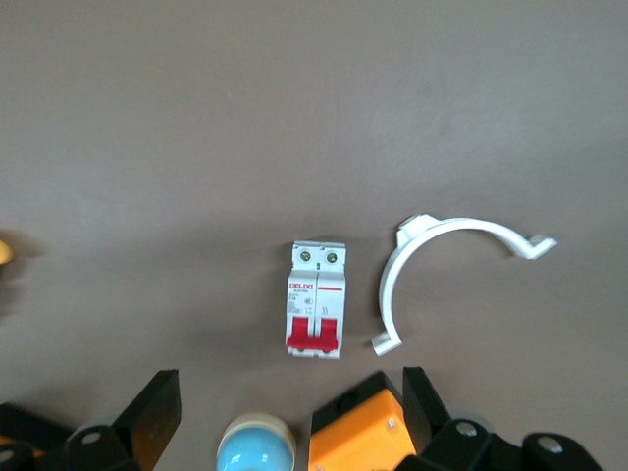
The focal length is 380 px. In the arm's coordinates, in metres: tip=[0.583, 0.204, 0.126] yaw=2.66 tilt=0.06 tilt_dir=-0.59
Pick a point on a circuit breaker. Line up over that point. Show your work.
Circuit breaker: pixel (317, 285)
Where the gripper would land: (304, 321)
Error right in the image ~ 0.009 m
Error up in the image ~ 0.023 m
Image right, in the arm's axes = (cos(yaw), sin(yaw)) = (cos(2.66), sin(2.66)) = (-0.886, 0.463)
Image up, in the arm's axes = (-sin(yaw), cos(yaw)) = (-0.463, -0.886)
Move = error right * image right + error up * image up = 0.009 * (-0.886, 0.463) + 0.023 * (-0.463, -0.886) = (-0.019, -0.016) m
New position = tip + move = (0.583, 0.204) + (-0.019, -0.016) = (0.564, 0.188) m
Distance to move = sqrt((-0.019)**2 + (-0.016)**2) = 0.025 m
Already lined up (within 0.02 m)? 0.025 >= 0.02, so no
